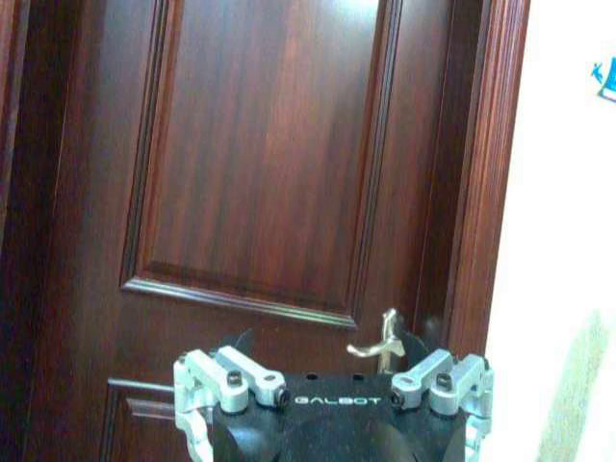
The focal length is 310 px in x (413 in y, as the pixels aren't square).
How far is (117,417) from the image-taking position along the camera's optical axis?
54.5 centimetres

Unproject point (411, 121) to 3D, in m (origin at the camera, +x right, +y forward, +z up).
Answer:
(0.198, 0.628, 0.169)

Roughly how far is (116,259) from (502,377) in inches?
27.85

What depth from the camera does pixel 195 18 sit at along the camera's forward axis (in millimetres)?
554

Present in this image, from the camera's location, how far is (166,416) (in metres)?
0.56

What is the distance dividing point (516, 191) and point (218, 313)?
1.868ft

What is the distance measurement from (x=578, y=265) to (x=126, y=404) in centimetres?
85.7

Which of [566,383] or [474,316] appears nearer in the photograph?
[474,316]

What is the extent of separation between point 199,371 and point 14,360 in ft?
1.71

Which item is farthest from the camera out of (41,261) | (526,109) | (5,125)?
(526,109)

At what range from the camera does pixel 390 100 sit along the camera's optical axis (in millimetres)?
620

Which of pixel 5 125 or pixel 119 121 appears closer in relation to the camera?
pixel 5 125

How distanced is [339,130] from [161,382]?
0.48 m

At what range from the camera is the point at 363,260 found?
2.026 ft

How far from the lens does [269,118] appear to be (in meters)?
0.58

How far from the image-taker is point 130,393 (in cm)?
54.7

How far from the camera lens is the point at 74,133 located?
1.695ft

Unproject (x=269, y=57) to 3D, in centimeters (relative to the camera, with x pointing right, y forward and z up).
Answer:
(-8.1, 58.0, 24.6)

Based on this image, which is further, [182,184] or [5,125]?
[182,184]

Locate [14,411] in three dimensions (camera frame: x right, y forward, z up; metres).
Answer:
(-0.463, 0.481, -0.208)

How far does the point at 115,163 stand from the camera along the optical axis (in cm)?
53.3

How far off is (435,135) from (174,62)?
1.668ft

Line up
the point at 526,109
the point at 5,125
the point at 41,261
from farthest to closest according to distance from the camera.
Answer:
the point at 526,109, the point at 41,261, the point at 5,125
